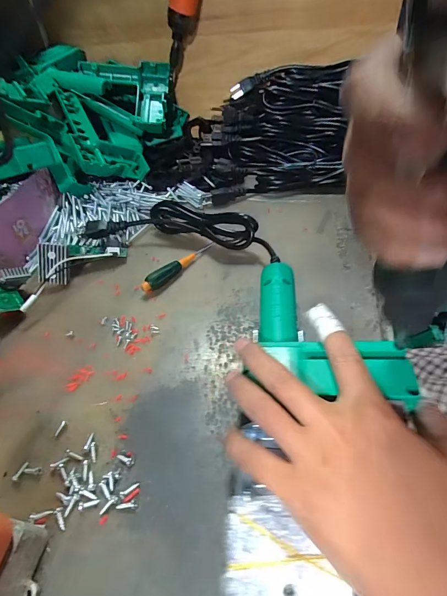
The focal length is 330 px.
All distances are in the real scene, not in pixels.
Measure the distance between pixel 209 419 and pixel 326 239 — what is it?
0.855 ft

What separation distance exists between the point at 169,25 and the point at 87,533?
2.158ft

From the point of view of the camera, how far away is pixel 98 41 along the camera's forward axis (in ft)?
1.985

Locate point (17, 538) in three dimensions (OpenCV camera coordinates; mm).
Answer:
(-120, 140, 192)

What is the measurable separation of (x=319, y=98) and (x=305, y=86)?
28 millimetres

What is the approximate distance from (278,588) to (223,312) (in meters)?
0.217

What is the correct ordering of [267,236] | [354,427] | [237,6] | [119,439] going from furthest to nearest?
[237,6], [267,236], [119,439], [354,427]

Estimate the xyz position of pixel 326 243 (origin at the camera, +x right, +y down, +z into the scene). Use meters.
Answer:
(0.125, -0.067, 0.402)

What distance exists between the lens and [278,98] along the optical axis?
524 millimetres

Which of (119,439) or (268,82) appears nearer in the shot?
(119,439)

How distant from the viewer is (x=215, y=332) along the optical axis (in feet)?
1.049

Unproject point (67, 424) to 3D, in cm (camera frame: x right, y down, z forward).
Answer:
(-12.8, 10.4, 27.0)

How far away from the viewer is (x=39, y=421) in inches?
10.90

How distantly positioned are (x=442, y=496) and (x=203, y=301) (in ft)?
0.833

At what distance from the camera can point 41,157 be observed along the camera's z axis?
1.301 feet

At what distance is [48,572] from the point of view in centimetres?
20.5

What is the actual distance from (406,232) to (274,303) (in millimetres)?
156

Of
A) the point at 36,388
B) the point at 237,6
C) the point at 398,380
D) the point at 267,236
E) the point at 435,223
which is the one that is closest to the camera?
the point at 435,223

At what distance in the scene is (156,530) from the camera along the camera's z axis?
0.216 m

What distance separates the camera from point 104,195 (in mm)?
500

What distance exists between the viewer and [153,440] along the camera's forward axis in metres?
0.254

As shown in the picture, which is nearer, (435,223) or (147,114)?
(435,223)

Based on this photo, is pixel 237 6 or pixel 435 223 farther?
pixel 237 6
